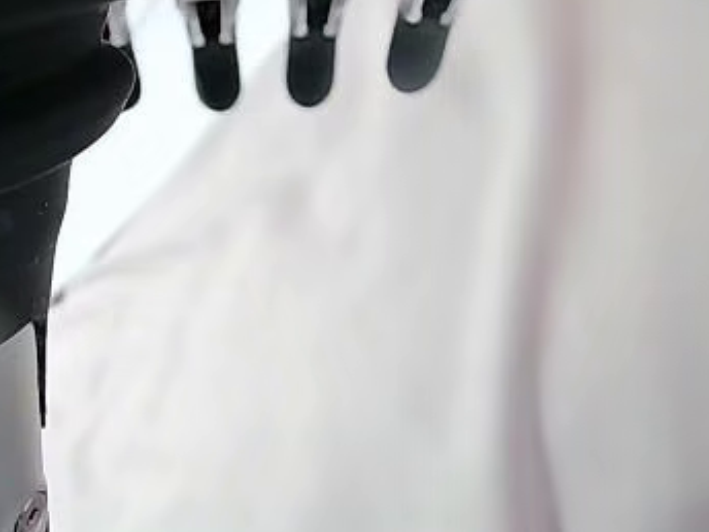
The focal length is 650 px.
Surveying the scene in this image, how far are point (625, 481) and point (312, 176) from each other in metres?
0.237

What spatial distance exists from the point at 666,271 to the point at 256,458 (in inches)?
8.53

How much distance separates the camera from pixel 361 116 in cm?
42.1

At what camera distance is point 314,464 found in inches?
13.53

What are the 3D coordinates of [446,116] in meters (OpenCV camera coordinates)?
(0.049, -0.083, 0.380)

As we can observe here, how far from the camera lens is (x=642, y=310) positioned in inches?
11.82

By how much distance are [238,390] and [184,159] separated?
0.760 feet

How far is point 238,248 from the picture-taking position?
43.5 cm

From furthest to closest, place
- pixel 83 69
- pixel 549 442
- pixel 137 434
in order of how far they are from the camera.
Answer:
pixel 137 434, pixel 549 442, pixel 83 69

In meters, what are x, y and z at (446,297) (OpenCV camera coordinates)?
(0.043, 0.016, 0.333)

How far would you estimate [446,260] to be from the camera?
0.341 meters

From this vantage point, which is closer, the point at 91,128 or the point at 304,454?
the point at 91,128

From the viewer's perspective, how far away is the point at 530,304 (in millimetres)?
314

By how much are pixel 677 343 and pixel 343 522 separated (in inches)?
6.65

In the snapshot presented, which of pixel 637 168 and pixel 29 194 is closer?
pixel 29 194

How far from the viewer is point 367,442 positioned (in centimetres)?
33.3

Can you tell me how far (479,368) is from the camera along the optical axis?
0.317m

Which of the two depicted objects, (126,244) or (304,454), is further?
(126,244)

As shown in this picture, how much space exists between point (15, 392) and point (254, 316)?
32.7 centimetres

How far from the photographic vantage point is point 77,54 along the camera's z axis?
5.8cm

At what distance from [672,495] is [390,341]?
130mm

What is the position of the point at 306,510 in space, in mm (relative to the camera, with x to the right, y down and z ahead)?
(-25, 128, 341)

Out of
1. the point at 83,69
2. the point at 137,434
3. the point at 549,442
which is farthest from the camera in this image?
the point at 137,434
